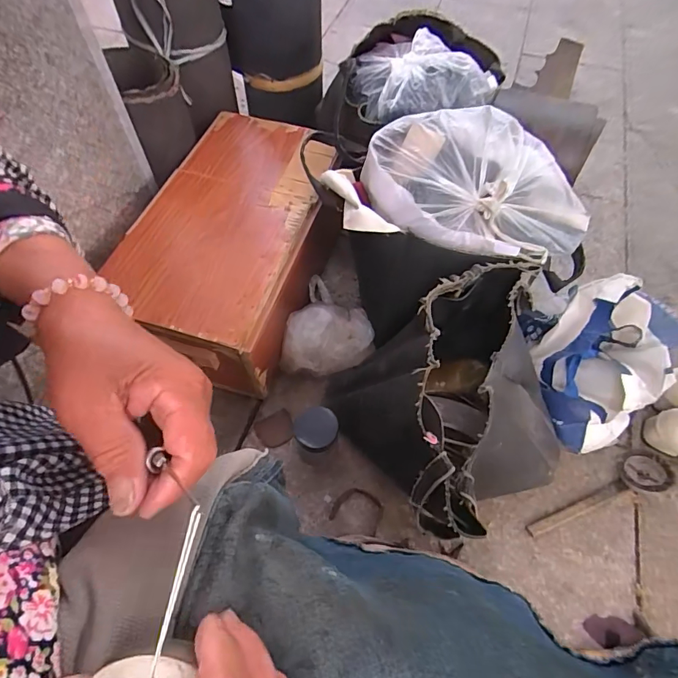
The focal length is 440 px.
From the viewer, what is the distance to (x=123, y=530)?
9.54 inches

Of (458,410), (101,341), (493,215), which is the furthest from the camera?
(458,410)

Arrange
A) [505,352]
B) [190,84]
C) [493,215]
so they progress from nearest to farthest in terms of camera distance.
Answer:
[505,352] < [493,215] < [190,84]

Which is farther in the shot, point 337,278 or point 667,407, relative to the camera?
point 337,278

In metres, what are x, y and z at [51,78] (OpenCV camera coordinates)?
(-0.341, -0.309, 0.525)

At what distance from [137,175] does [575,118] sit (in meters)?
0.785

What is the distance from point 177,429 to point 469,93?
688 millimetres

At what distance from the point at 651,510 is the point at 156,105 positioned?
941 millimetres

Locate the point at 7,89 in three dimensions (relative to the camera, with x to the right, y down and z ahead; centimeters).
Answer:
(-35.9, -27.0, 48.0)

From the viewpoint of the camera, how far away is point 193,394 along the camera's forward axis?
0.218 metres

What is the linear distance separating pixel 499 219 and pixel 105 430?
526 mm

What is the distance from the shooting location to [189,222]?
2.203 feet

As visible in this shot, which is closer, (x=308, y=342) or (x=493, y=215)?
(x=493, y=215)

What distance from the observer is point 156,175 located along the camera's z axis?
2.433 feet

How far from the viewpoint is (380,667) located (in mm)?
200

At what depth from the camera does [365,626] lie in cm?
21.5

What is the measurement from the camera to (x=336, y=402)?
677mm

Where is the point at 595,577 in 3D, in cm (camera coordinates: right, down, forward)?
(34.7, 32.3, 60.0)

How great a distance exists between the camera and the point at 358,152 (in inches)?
27.41

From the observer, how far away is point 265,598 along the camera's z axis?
22.1 cm

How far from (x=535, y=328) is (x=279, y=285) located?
1.240ft

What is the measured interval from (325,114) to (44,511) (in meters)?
0.889

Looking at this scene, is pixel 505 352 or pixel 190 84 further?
pixel 190 84
